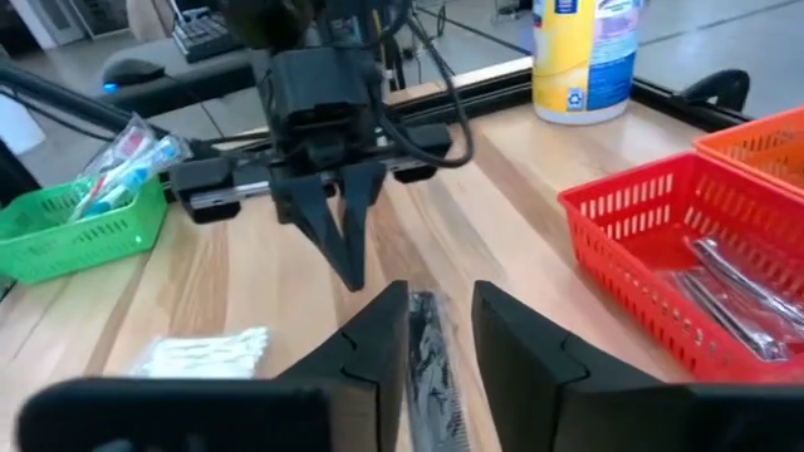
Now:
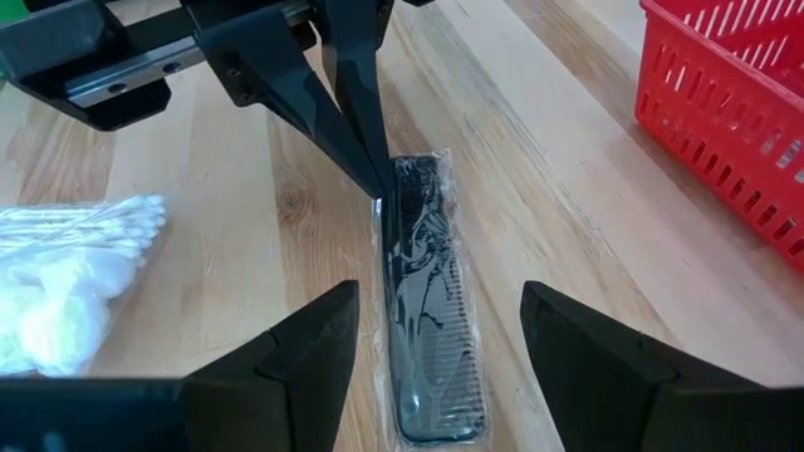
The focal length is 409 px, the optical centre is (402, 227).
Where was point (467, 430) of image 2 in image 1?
out of view
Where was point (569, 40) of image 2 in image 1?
[534, 207]
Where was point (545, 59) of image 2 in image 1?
[518, 222]
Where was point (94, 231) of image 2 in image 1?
[226, 352]
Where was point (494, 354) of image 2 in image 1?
[482, 424]
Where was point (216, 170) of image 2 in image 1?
[297, 308]
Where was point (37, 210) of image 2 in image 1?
[185, 339]
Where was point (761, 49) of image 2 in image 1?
[654, 213]
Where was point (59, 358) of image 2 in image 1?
hidden
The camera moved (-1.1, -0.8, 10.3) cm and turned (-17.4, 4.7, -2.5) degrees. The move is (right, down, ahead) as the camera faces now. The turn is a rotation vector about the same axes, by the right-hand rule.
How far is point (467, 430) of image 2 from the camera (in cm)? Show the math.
Same point in image 1: out of view, so can't triangulate
Estimated depth ≈ 13.0 cm
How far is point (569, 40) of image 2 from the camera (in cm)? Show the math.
Same point in image 1: (534, 207)
Lens distortion: small
With the camera's turn undone = (534, 207) rotated by (17.4, -4.7, 2.5) degrees = (508, 84)
Disparity in x = 508 - 569 = -61 px
Pixels from centre = 508 - 402 = 106 px
Depth = (focal length × move right - pixels from centre × move ahead) / disparity = (409 × (-1.1) - 106 × 10.3) / (-61) = (-449.9 - 1091.8) / (-61) = -1541.7 / (-61) = 25.3 cm
